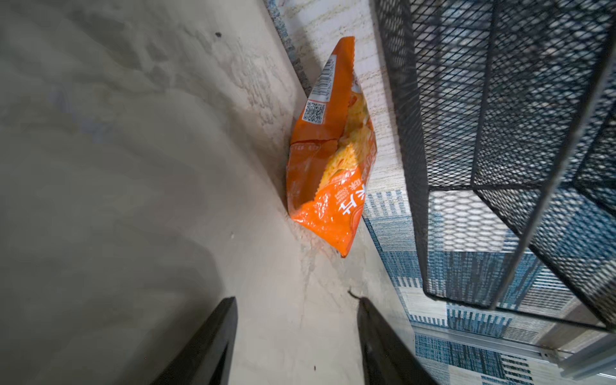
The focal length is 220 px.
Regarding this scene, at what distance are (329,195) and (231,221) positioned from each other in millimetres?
78

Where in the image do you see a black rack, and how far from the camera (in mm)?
(499, 100), 183 mm

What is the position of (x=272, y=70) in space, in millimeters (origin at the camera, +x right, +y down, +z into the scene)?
(-17, -78, 155)

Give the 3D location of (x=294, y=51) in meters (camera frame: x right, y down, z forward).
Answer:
(-0.002, -0.110, 0.188)

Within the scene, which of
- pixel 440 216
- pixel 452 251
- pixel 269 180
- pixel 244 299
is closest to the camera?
pixel 244 299

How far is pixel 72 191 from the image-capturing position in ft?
0.21

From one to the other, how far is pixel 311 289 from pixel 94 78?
17.1 cm

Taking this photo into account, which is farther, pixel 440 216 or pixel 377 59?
pixel 440 216

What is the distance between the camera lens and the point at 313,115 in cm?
16.2

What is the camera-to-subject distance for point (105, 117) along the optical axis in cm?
7.1

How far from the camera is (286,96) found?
16.9cm

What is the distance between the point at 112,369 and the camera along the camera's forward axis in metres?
0.07

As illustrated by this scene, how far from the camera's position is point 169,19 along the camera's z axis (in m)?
0.09

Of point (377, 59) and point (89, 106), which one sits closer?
point (89, 106)

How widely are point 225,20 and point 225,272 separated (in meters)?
0.13

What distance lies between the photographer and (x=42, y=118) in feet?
0.19

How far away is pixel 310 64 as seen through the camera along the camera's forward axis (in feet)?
0.68

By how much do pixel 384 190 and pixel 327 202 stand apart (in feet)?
0.64
